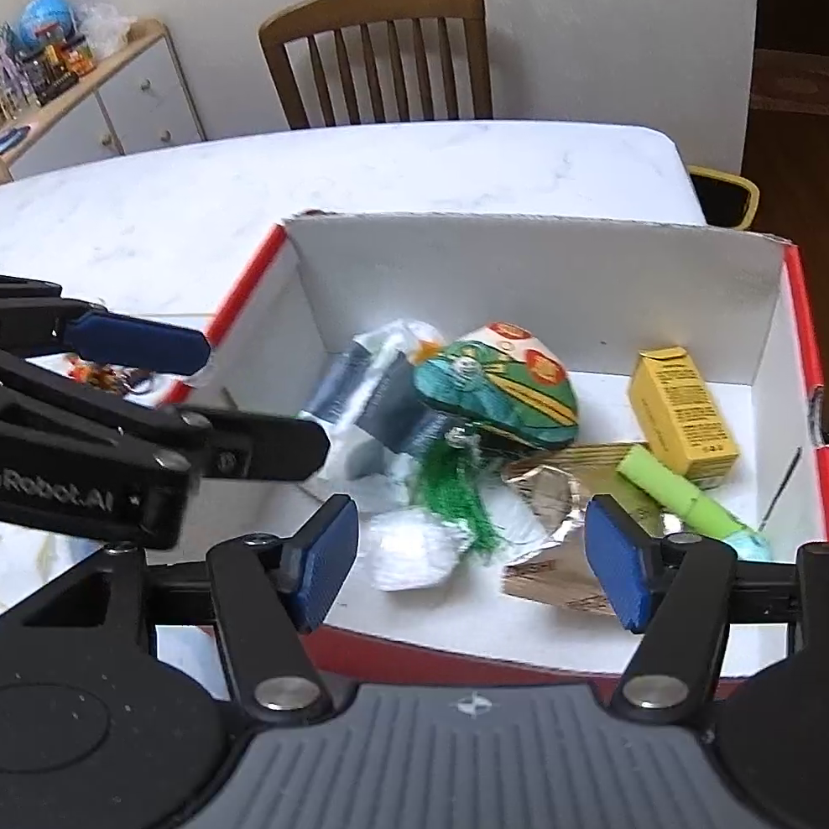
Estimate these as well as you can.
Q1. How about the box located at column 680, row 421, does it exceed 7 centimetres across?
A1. no

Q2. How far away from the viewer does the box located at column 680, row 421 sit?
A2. Around 30.2 centimetres.

